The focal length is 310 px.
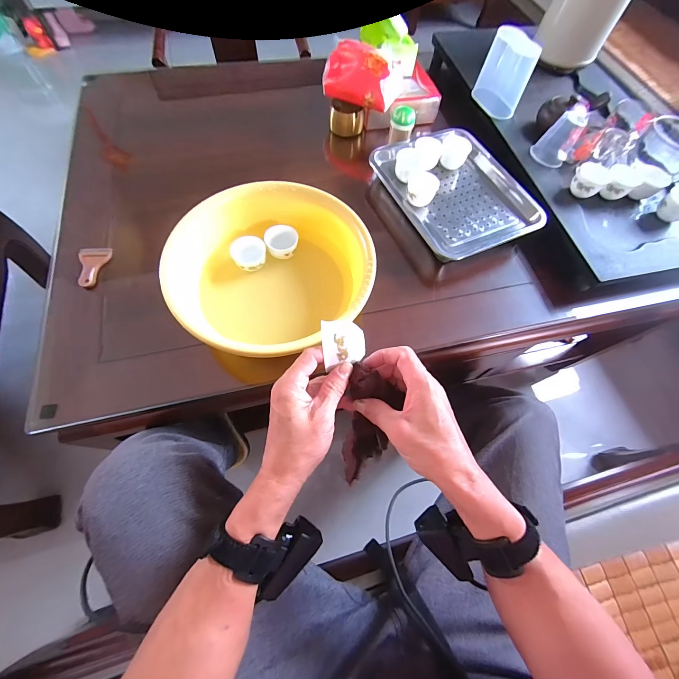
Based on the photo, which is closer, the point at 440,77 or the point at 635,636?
the point at 635,636

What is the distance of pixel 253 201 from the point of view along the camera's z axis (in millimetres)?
515

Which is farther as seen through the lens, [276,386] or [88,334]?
[88,334]

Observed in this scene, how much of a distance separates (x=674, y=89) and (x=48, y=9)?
2.967 meters

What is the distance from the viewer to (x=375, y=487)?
774mm

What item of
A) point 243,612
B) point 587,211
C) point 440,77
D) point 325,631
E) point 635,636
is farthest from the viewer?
point 440,77

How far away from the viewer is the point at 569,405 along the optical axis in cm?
102.7

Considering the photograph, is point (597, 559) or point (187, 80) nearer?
point (597, 559)

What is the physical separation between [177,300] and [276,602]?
39.3 cm

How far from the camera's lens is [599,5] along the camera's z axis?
2.286ft

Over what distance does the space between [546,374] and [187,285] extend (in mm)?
1106

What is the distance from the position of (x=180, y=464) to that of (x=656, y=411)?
154.4 cm

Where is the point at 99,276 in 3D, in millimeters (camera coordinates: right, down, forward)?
(-409, -108, 530)

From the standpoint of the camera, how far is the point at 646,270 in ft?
1.680

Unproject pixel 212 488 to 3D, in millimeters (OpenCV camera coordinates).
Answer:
(-142, 167, 349)

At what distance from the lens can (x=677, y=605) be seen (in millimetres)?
462

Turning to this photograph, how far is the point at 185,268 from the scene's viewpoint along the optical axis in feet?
1.523

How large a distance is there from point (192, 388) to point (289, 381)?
412mm

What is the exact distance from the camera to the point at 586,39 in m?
0.738

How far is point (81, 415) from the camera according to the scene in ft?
1.546

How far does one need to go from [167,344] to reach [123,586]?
1.306 ft

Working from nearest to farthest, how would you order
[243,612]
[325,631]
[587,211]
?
[243,612] < [325,631] < [587,211]

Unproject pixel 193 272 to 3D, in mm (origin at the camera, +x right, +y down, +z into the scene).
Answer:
(-222, -101, 473)
